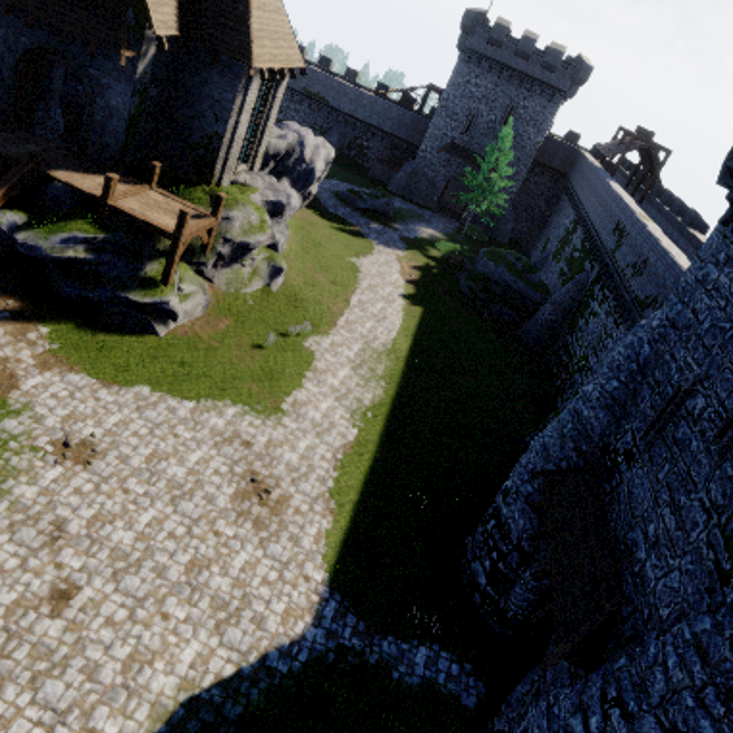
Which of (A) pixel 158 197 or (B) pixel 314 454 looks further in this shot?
(A) pixel 158 197

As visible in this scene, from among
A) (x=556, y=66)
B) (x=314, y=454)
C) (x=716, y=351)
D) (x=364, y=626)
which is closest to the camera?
(x=716, y=351)

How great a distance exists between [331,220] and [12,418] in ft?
93.4

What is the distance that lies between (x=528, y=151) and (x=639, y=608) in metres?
48.8

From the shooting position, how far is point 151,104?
82.4 ft

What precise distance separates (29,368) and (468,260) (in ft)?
102

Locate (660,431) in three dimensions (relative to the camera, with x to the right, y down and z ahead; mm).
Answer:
(6701, 1412, 13919)

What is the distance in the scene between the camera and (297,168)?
33.8m

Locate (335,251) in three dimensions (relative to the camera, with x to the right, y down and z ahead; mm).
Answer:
(-1876, -7418, 38139)

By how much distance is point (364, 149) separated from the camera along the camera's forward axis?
59988 mm

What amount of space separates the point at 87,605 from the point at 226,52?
2035 centimetres

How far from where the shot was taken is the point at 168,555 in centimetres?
1672

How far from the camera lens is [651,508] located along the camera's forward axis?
13.1 meters

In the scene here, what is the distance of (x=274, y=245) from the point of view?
29.7m

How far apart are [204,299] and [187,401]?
558 cm

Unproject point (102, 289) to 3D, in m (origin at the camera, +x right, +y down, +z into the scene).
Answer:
(-9.45, -2.90, 22.42)

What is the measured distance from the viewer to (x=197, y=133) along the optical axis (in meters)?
26.5

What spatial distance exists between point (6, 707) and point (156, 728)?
285cm

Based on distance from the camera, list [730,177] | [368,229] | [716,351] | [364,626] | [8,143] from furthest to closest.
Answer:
[368,229] > [8,143] > [364,626] > [730,177] > [716,351]

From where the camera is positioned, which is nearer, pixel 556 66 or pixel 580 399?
pixel 580 399

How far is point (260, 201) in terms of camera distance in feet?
98.0

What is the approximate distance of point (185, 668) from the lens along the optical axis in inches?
581

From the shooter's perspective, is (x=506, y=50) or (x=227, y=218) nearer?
(x=227, y=218)
